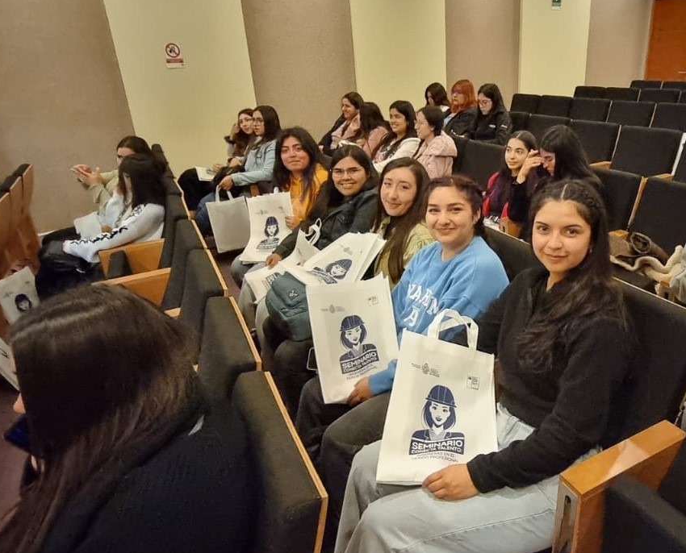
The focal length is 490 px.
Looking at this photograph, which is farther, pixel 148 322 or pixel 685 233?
pixel 685 233

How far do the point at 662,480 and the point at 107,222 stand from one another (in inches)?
113

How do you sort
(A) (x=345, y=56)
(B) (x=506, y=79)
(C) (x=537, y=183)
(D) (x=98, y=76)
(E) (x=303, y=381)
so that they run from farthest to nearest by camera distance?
(B) (x=506, y=79)
(A) (x=345, y=56)
(D) (x=98, y=76)
(C) (x=537, y=183)
(E) (x=303, y=381)

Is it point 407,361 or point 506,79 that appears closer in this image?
point 407,361

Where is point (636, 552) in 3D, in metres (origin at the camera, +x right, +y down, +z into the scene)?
(0.56, 0.53, 0.94)

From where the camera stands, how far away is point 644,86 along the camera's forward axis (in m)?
6.62

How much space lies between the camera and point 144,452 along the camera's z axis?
2.44 ft

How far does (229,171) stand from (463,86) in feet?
7.70

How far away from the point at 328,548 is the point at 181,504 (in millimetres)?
939

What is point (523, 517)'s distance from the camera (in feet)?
3.52

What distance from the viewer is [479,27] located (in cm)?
654

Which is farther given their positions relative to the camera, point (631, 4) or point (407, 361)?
point (631, 4)

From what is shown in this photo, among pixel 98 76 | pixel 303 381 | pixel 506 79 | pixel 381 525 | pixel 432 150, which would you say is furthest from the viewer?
pixel 506 79

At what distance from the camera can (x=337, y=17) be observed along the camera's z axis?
552cm

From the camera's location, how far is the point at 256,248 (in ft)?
8.94

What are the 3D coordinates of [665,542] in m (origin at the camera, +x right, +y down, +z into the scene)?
(0.57, 0.47, 0.87)

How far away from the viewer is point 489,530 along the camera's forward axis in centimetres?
106

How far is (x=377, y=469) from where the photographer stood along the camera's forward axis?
1207 millimetres

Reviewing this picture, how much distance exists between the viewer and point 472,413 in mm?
1221

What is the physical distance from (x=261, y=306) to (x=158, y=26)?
3703mm

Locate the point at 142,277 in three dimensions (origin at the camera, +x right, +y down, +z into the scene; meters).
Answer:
(-0.88, 0.00, 2.16)

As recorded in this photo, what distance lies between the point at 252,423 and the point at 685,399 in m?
0.93

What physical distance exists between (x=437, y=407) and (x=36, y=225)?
5061mm
